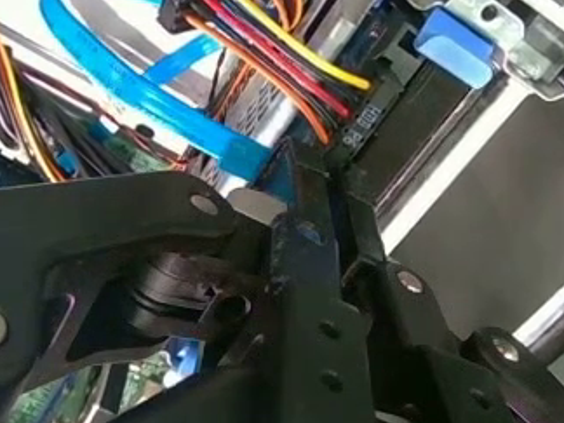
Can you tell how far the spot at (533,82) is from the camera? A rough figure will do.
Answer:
15cm
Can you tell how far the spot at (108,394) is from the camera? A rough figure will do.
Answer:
31cm
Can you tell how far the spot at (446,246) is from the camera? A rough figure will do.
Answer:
27cm
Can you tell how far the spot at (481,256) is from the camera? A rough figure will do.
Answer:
23cm
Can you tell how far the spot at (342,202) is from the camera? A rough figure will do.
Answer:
15cm
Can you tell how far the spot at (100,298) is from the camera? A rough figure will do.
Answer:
11cm
